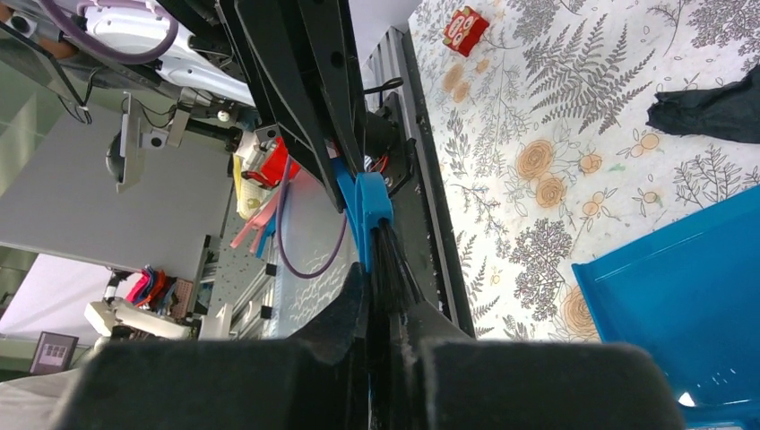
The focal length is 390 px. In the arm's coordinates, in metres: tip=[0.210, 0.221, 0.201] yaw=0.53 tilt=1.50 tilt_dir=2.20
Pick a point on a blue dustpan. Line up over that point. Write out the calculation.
Blue dustpan: pixel (671, 290)
Where the gripper would land: (637, 344)
Gap right in the picture ≈ 0.030 m
Gap up in the picture ≈ 0.026 m
Picture right, in the arm's axes = (cos(yaw), sin(yaw)) = (cos(0.53), sin(0.53)) = (0.863, 0.506)
Picture up, in the arm's axes = (-sin(yaw), cos(yaw)) = (-0.506, 0.863)
Move = gap right × picture right + gap up × picture up = 0.030 × (0.863, 0.506) + 0.026 × (-0.506, 0.863) = (0.013, 0.038) m
Goal = tip + move = (0.210, 0.221) + (0.013, 0.038) = (0.223, 0.259) m
Length of the move = √(0.013² + 0.038²) = 0.040 m
Lined up before the move (within 0.02 m)? 0.040 ≥ 0.02, so no
